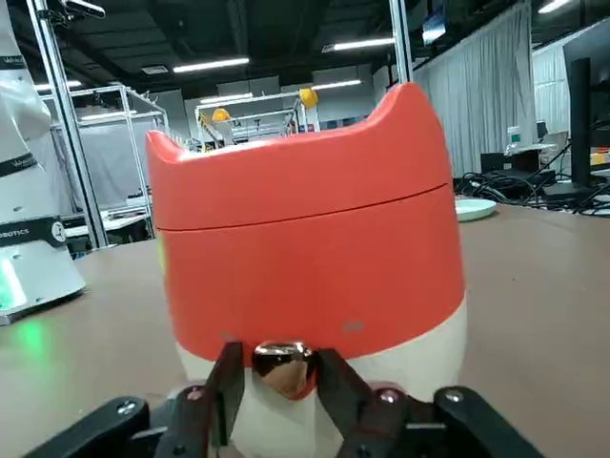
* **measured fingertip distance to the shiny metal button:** 0.3 inches.
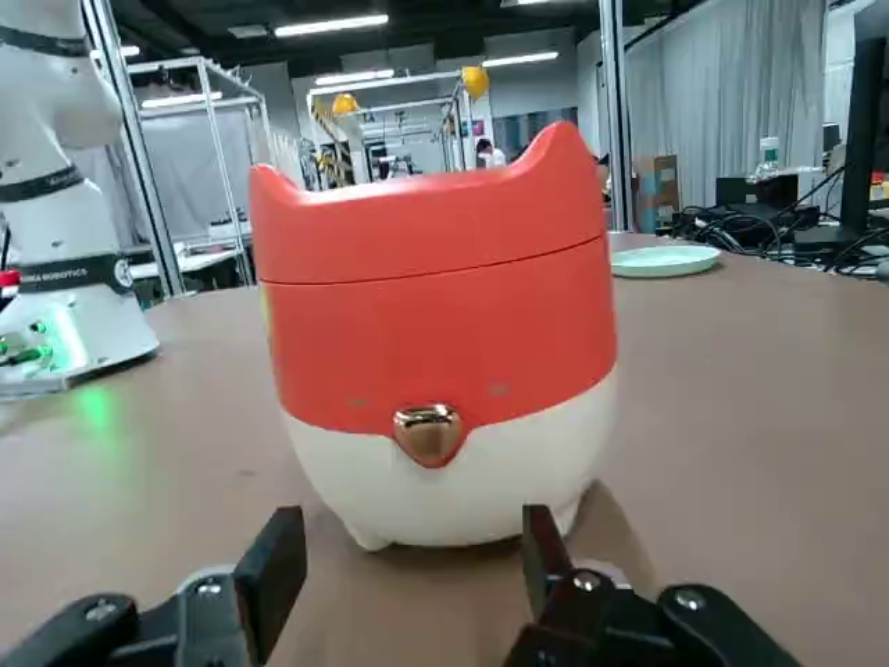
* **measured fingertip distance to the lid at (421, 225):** 4.0 inches.
